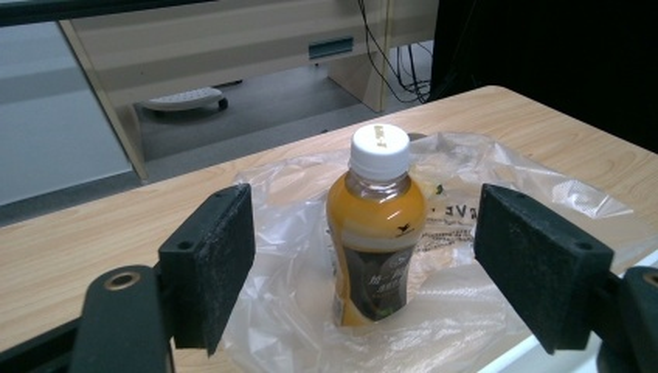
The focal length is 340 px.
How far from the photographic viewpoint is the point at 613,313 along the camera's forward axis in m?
0.062

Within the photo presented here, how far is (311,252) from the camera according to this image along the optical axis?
0.752 feet

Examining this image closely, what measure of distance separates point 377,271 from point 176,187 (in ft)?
0.987

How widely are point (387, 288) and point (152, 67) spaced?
1.276 m

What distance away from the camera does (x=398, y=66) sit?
1779mm

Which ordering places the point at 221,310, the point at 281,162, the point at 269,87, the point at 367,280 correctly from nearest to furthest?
1. the point at 221,310
2. the point at 367,280
3. the point at 281,162
4. the point at 269,87

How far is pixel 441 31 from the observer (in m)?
1.385

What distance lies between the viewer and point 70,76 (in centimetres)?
106.9

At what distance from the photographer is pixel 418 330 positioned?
0.172m

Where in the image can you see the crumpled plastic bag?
(452, 272)

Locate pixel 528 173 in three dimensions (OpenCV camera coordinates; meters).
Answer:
(0.173, -0.012, 0.292)

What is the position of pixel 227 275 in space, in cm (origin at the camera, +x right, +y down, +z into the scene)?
(-2.5, 2.1, 8.1)

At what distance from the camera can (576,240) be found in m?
0.069

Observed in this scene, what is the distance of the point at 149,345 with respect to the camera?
48 millimetres

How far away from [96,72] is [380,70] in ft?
3.809

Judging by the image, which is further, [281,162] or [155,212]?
[155,212]

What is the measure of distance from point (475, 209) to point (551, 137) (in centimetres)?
24.2

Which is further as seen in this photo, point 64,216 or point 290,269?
point 64,216
